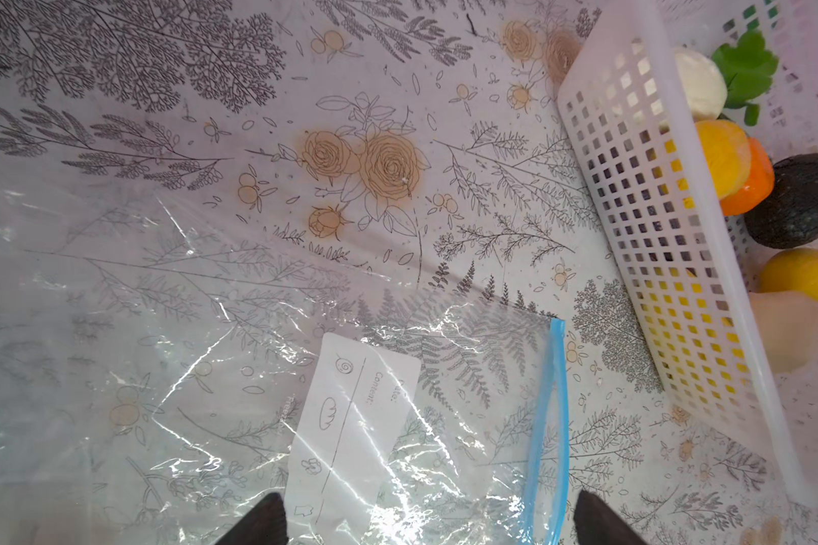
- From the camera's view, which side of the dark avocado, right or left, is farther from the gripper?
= right
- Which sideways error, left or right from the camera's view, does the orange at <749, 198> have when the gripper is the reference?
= right
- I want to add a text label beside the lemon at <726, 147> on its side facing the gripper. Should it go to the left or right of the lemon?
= left
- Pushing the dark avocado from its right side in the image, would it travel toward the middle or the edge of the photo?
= the middle
